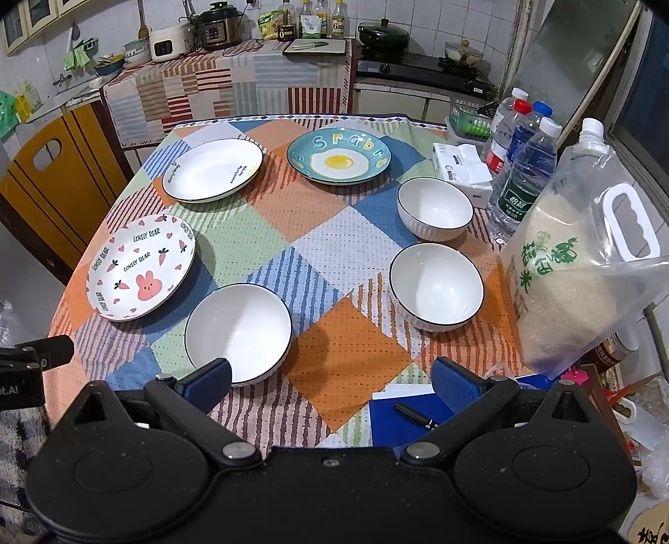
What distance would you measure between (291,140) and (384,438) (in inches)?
23.99

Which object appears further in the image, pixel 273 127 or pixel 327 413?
pixel 273 127

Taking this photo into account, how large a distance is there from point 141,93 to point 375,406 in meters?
1.766

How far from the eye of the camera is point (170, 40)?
1079mm

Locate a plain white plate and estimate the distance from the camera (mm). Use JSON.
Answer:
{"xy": [212, 169], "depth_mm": 570}

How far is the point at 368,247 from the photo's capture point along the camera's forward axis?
0.462m

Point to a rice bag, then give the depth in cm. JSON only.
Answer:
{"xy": [581, 275], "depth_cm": 26.4}

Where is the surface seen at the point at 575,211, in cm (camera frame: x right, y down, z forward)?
(29.0, -8.9, 27.8)

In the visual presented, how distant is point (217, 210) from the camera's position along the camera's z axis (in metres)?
0.509

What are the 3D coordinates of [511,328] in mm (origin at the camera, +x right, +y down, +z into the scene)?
(249, 57, 377)

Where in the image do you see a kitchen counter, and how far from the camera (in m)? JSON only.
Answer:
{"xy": [234, 79], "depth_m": 1.195}

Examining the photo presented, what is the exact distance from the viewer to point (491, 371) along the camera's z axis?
1.141 ft

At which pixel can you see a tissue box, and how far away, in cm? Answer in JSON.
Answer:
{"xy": [462, 169], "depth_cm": 50.4}

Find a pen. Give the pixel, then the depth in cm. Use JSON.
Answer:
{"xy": [410, 414], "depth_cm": 30.9}

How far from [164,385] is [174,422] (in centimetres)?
2.1

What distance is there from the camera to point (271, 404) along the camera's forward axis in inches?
12.88

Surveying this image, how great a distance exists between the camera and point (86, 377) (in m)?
0.329

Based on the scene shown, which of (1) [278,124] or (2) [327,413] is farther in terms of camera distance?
(1) [278,124]

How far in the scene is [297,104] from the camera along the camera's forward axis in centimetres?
132.5

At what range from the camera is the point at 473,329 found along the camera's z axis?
0.380m

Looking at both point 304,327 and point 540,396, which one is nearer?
point 540,396

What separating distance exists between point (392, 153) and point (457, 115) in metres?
0.179

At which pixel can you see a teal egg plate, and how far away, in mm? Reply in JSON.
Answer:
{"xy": [338, 155], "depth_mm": 593}
